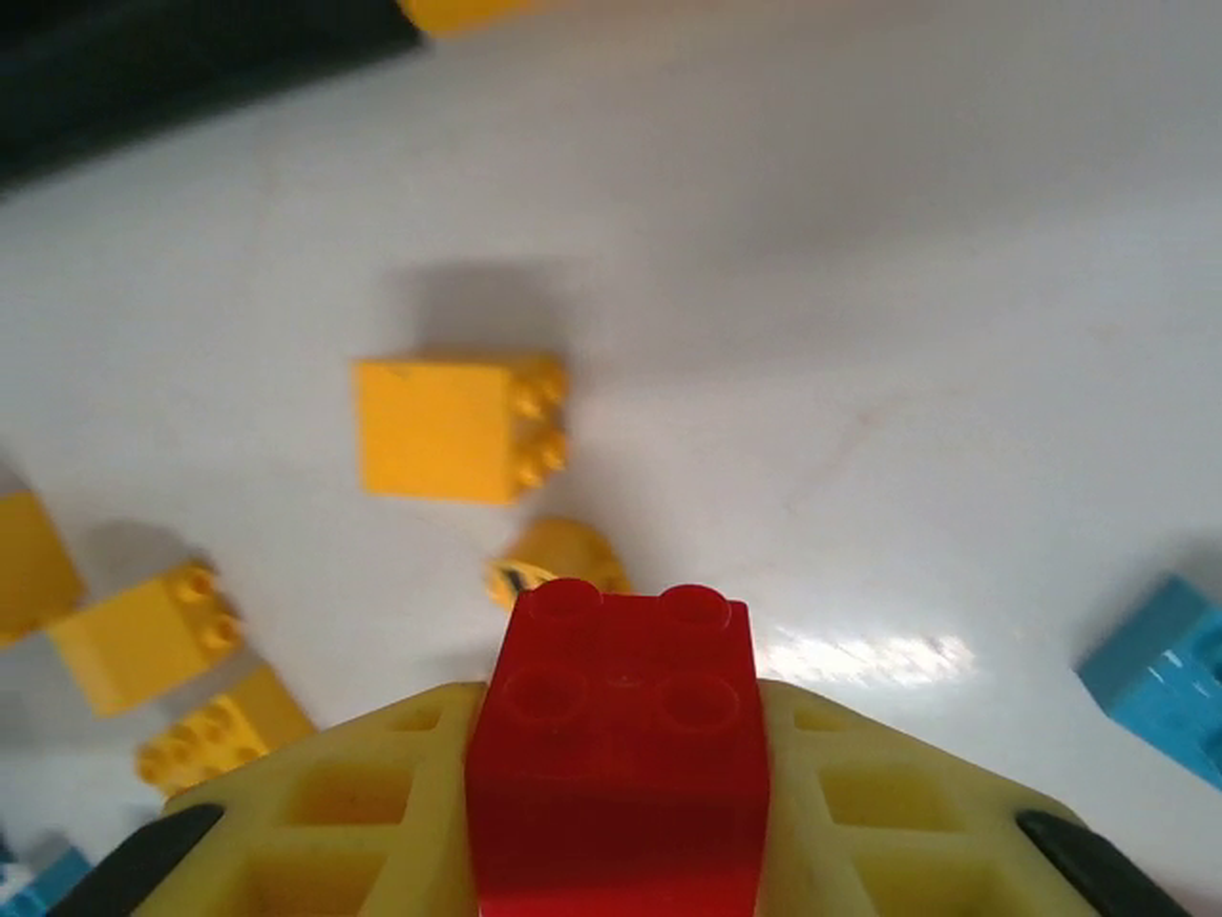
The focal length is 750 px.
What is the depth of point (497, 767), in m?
0.071
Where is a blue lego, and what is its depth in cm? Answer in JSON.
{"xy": [1156, 673], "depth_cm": 15.6}
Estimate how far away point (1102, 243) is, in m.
0.156
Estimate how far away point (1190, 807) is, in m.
0.180
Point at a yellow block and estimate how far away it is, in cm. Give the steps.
Position in the image: (163, 631)
Opposite edges: (127, 591), (171, 689)
Size in the image = √((171 − 127)² + (689 − 591)²) = 107 px
Physical size ≈ 3.1 cm
Distance from the camera = focal length × physical size / size in the image = 750 × 3.1 / 107 = 21.7 cm
